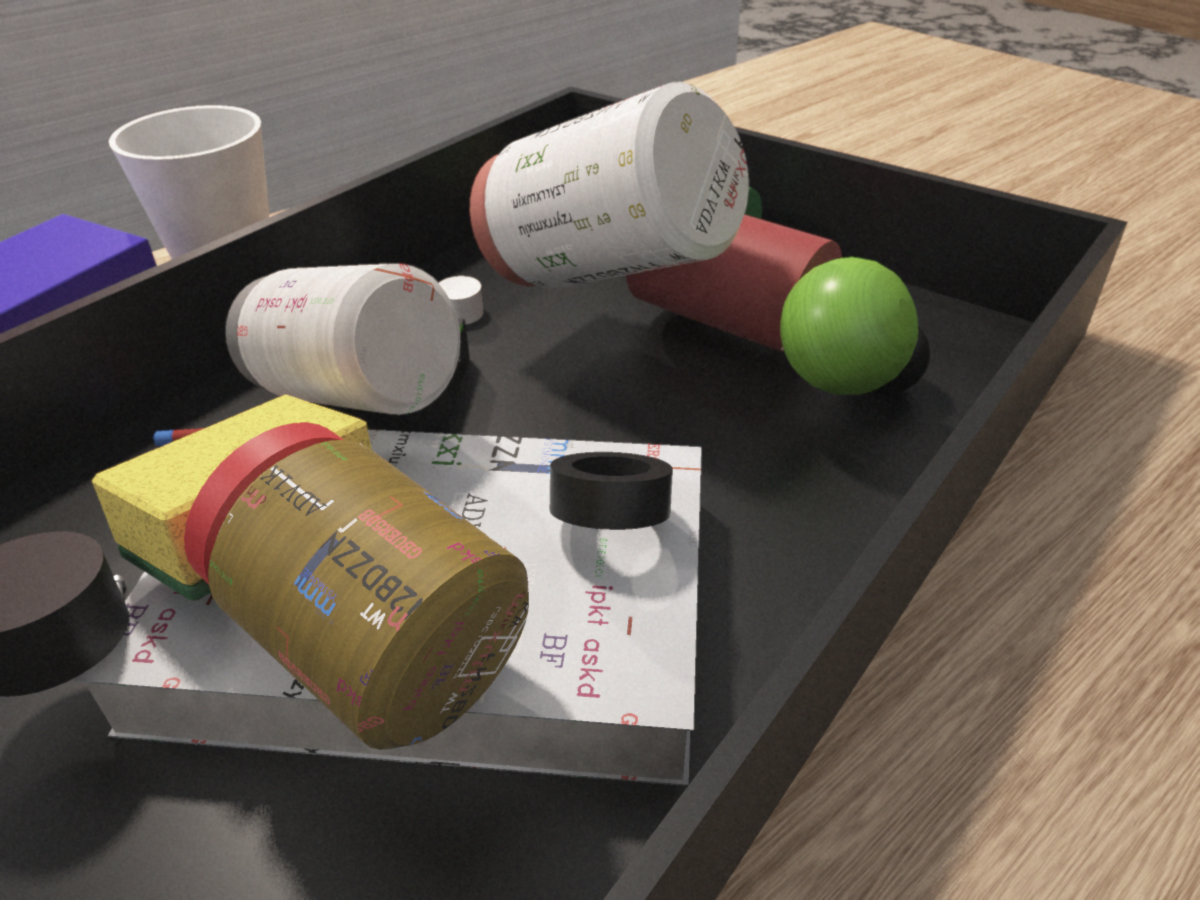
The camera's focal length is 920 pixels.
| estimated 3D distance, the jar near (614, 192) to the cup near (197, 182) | 296 mm |
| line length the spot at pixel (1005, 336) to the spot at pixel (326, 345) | 401 mm |
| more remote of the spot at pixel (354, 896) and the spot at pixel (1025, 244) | the spot at pixel (1025, 244) |
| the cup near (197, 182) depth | 569 mm |
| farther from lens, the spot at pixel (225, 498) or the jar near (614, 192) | the jar near (614, 192) |
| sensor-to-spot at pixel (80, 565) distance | 329 mm |
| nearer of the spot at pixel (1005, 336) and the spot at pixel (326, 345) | the spot at pixel (326, 345) |
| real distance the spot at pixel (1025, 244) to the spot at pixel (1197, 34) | 3326 mm |
